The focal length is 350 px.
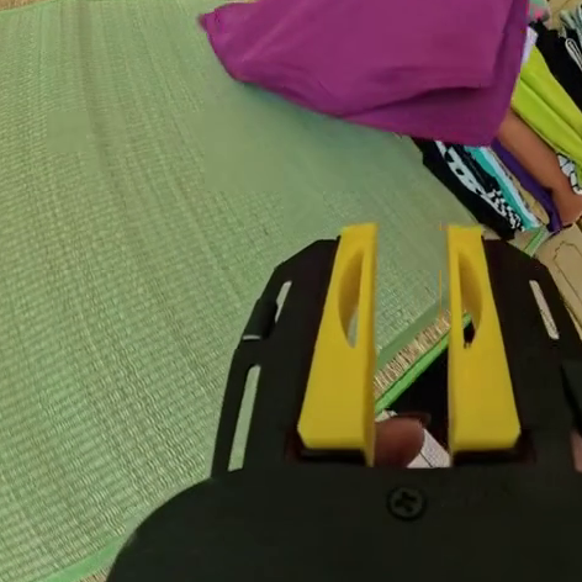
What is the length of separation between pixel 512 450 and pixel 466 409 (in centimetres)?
1.3

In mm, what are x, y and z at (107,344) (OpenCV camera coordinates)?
(-178, 54, 322)

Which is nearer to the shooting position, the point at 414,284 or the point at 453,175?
the point at 414,284

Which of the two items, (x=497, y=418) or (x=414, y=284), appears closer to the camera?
(x=497, y=418)

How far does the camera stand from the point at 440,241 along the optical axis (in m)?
0.514

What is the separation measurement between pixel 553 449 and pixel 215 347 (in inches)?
12.99

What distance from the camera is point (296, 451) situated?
0.230 feet

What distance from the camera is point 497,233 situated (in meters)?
0.585

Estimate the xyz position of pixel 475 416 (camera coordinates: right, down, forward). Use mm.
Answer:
(36, 27, 62)

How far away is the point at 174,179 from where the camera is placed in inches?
16.21

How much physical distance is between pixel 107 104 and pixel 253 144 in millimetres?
218

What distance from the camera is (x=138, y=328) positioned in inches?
13.29

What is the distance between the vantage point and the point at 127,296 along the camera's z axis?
34.5cm

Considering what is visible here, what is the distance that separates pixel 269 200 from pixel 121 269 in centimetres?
20.0

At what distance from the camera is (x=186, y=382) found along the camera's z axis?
334 mm

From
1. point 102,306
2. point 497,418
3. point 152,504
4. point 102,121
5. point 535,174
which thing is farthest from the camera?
point 535,174

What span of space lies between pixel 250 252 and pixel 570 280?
178.0 cm

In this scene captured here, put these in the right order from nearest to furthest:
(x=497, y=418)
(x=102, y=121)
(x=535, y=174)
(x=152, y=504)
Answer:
(x=497, y=418) → (x=152, y=504) → (x=102, y=121) → (x=535, y=174)

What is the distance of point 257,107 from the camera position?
50.5 cm

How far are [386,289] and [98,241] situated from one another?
1.135ft

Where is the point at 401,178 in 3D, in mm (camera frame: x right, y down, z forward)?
(183, -193, 551)

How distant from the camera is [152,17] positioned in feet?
1.662

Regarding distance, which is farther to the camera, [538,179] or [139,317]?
[538,179]
